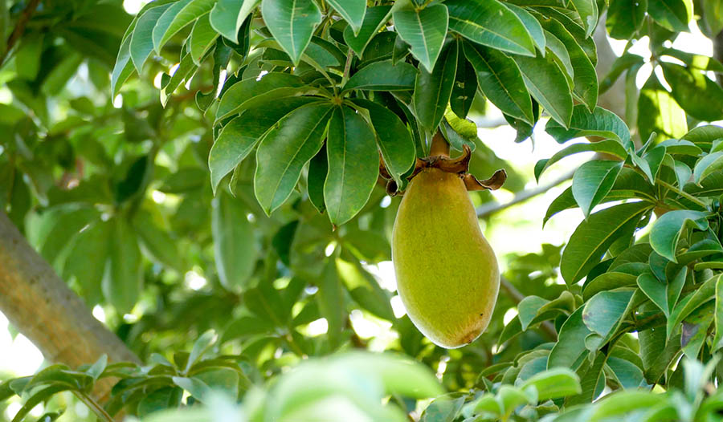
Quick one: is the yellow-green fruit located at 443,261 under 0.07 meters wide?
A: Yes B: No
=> B
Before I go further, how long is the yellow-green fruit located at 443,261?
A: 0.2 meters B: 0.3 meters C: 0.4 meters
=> A
